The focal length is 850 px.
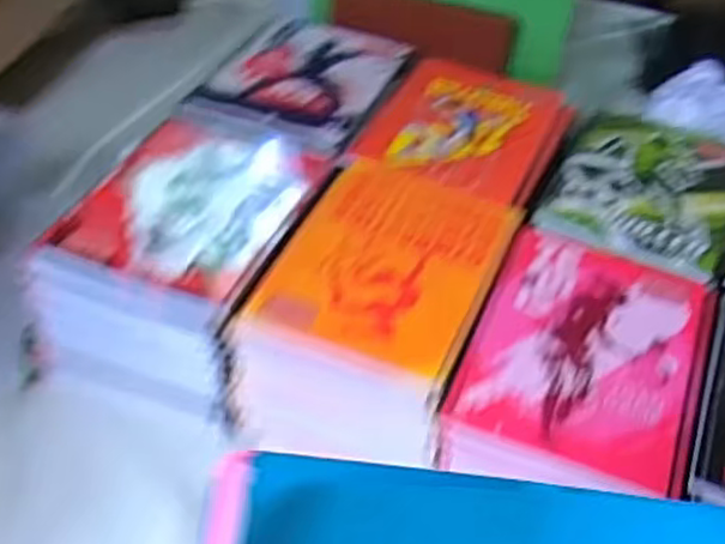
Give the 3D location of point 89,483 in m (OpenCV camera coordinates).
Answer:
(-0.188, 0.147, 0.611)

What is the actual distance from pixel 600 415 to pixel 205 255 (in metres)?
0.300

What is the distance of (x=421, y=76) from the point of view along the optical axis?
2.744 ft

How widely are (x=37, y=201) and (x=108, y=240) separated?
25.3cm

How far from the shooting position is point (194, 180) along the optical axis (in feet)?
2.282

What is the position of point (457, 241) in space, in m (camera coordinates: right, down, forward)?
(0.073, -0.024, 0.654)

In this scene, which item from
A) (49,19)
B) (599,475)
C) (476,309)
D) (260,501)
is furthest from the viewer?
(49,19)

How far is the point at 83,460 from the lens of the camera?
622mm

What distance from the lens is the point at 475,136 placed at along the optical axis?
2.487ft

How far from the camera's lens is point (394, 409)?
57.6 centimetres

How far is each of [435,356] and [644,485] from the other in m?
0.158

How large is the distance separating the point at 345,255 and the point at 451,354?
0.114 meters

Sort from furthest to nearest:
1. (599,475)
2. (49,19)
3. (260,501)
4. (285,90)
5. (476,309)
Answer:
1. (49,19)
2. (285,90)
3. (476,309)
4. (599,475)
5. (260,501)

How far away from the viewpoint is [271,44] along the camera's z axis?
0.856 metres

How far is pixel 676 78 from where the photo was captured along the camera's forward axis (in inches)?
37.51

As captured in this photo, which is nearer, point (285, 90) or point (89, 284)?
point (89, 284)

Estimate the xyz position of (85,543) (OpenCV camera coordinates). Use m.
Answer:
(-0.183, 0.180, 0.583)

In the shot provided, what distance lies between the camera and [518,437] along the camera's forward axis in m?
0.532

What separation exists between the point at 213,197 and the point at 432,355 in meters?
0.225

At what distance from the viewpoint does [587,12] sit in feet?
3.744

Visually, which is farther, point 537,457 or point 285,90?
point 285,90

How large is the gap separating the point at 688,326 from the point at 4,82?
717 millimetres

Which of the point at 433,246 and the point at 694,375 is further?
the point at 433,246
